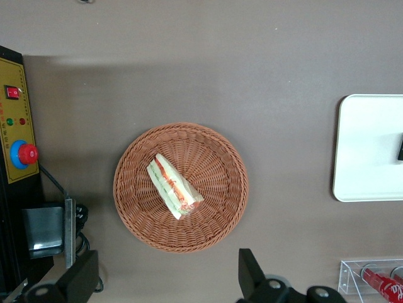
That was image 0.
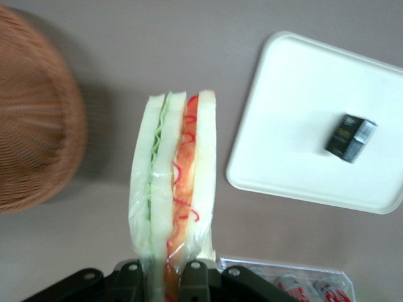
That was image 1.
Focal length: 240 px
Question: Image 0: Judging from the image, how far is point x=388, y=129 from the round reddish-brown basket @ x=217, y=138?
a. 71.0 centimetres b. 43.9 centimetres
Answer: b

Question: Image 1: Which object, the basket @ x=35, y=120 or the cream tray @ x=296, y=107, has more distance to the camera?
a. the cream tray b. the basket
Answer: a

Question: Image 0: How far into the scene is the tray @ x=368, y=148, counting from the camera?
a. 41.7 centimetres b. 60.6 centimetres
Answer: b

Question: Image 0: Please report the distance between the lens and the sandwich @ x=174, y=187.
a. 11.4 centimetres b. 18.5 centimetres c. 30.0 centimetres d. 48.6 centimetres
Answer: d

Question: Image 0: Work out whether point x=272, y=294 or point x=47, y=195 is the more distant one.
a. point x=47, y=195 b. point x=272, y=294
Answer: a

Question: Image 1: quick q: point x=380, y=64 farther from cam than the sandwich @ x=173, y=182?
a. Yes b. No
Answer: a

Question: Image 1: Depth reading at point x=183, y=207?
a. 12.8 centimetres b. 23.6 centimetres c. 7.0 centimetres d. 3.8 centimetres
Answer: a

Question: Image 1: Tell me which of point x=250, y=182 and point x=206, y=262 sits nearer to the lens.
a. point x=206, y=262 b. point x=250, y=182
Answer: a

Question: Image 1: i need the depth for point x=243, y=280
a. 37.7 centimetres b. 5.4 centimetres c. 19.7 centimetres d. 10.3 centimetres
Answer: d

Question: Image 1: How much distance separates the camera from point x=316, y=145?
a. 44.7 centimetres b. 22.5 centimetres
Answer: a

